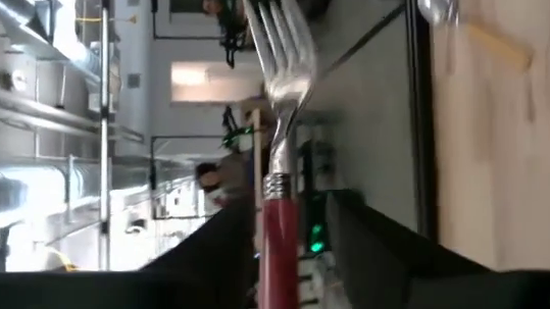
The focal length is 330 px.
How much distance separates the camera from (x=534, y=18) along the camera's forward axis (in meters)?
0.322

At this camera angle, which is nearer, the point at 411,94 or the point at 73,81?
the point at 411,94

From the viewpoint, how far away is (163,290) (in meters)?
0.036

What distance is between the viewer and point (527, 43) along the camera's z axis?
330 millimetres

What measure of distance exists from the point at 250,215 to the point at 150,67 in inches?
200.24

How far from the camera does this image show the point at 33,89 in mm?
3754

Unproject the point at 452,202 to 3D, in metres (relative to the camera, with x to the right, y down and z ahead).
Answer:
(0.231, 0.063, 0.444)

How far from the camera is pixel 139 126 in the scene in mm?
4669

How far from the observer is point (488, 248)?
38.8 centimetres

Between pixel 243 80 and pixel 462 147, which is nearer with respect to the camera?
pixel 462 147

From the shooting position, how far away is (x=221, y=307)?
0.207ft

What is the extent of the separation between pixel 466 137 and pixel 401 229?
39.4cm

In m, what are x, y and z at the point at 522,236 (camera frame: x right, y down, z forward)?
(0.248, 0.082, 0.343)

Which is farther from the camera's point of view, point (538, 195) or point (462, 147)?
point (462, 147)

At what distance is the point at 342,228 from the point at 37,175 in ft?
14.121

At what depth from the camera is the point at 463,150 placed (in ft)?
1.376

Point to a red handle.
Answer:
(271, 242)

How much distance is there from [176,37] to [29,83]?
1970 mm
